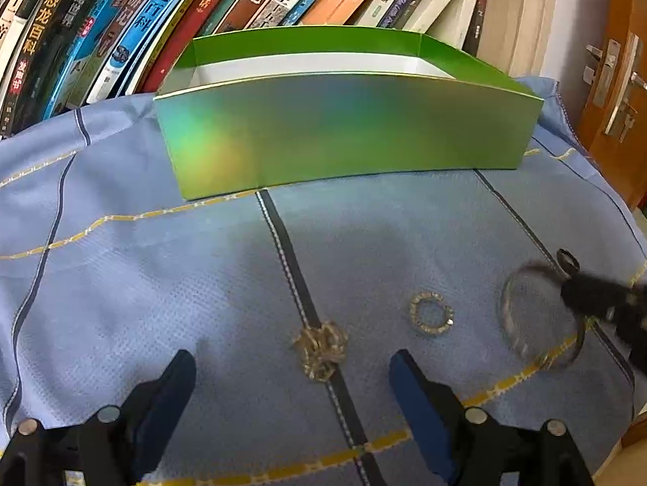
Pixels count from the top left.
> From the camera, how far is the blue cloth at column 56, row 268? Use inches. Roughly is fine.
approximately 6 in
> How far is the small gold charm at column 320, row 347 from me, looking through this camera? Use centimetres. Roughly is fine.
approximately 12 cm
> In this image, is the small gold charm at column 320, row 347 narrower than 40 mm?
yes
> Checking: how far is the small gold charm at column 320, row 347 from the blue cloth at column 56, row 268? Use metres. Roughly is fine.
approximately 0.17 m
